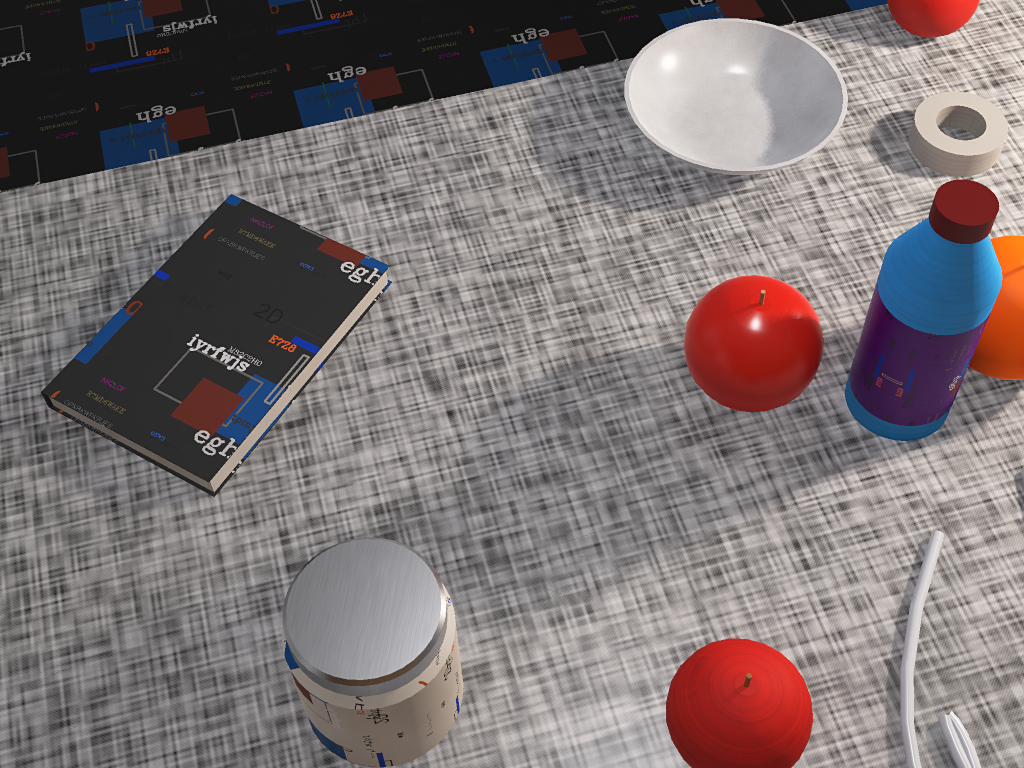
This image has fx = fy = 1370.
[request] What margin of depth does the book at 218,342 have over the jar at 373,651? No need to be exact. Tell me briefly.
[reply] The gap is 20 centimeters.
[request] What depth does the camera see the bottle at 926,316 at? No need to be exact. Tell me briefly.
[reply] Its depth is about 68 centimeters.
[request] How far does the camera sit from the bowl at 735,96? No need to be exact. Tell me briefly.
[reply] 93 centimeters.
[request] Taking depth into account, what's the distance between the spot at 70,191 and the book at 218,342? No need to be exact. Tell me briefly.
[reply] Around 18 centimeters.
